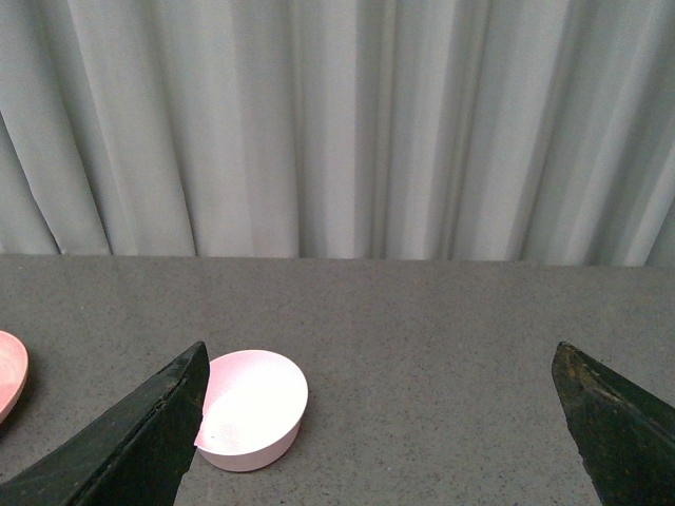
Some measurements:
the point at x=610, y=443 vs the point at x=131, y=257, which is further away point at x=131, y=257
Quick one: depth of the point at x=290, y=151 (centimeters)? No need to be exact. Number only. 63
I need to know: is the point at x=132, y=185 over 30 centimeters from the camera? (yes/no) yes
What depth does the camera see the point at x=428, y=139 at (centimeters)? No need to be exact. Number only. 62
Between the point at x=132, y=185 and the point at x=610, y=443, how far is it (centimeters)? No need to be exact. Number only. 67
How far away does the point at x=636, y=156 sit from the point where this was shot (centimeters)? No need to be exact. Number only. 63
